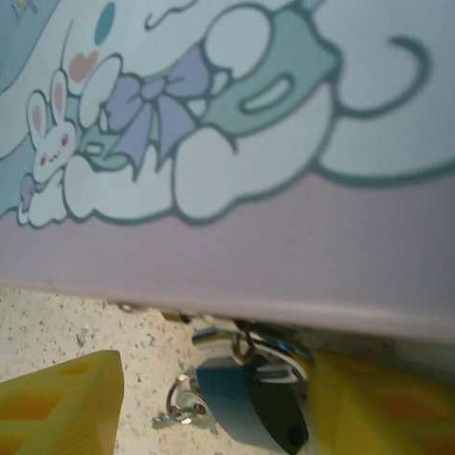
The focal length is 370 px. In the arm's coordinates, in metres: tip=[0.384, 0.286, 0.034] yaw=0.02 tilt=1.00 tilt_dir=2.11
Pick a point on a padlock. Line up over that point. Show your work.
Padlock: at (250, 411)
Where the gripper would land: (223, 369)
Gap right in the picture ~ 0.007 m
Gap up in the picture ~ -0.009 m
Picture right, in the arm's axes = (cos(yaw), sin(yaw)) = (cos(0.02), sin(0.02)) = (1.000, 0.020)
Picture up, in the arm's axes = (-sin(yaw), cos(yaw)) = (-0.020, 1.000)
Move = gap right * picture right + gap up * picture up = 0.007 * (1.000, 0.020) + (-0.009) * (-0.020, 1.000) = (0.007, -0.009) m
Goal = tip + move = (0.384, 0.286) + (0.007, -0.009) = (0.391, 0.277) m
Length of the move = sqrt(0.007**2 + (-0.009)**2) = 0.011 m
Already lined up (within 0.02 m)? 0.011 < 0.02, so yes
